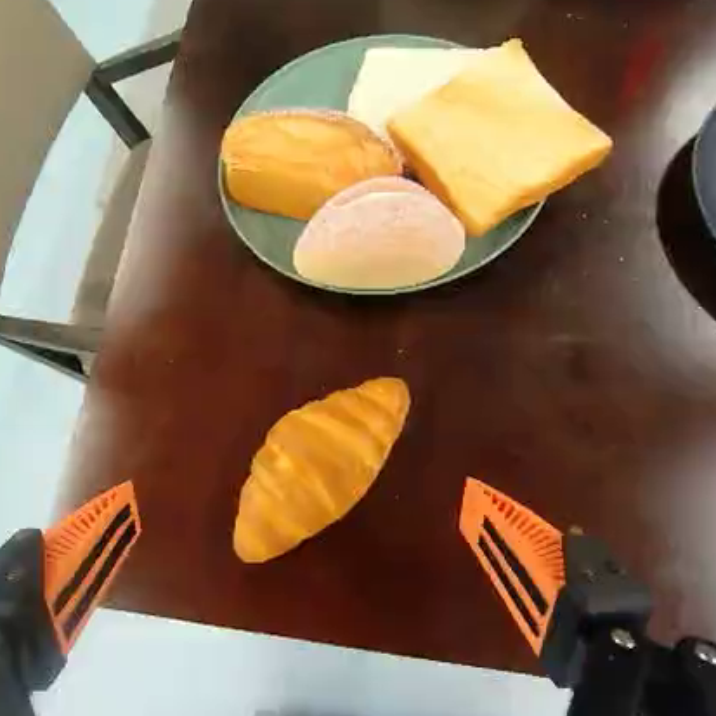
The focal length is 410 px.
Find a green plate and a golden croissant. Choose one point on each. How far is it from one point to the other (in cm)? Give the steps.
Green plate: pixel (319, 78), depth ≈ 35.7 cm
Golden croissant: pixel (319, 460), depth ≈ 23.2 cm
Difference across the image ≈ 31.7 cm
Depth difference = 35.7 − 23.2 = 12.5 cm
Total distance = √(difference across the image² + depth difference²) = √(31.7² + 12.5²) = 34.1 cm
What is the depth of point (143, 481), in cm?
28.7
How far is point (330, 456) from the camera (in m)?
0.232
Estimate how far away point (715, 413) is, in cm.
25.0
